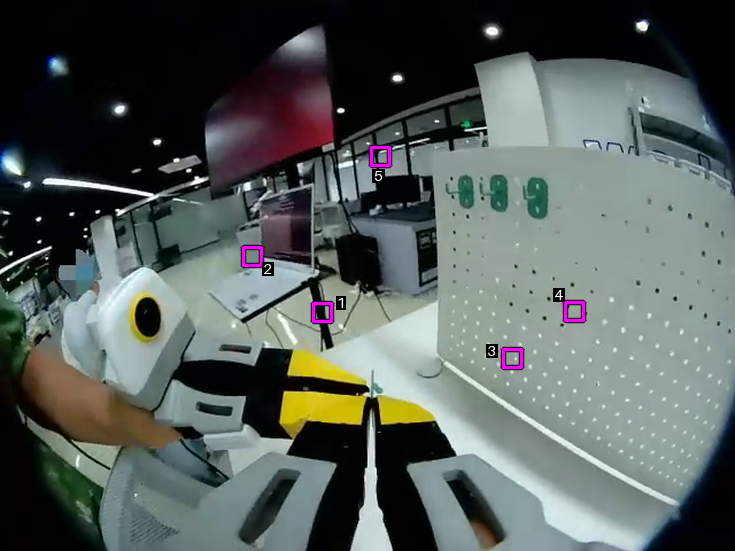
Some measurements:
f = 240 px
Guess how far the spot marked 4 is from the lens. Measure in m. 0.20 meters
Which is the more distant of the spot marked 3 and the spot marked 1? The spot marked 1
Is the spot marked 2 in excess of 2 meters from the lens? Yes
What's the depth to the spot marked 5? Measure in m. 4.60 meters
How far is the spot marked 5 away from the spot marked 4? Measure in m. 5.16 meters
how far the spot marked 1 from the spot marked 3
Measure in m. 0.70 meters
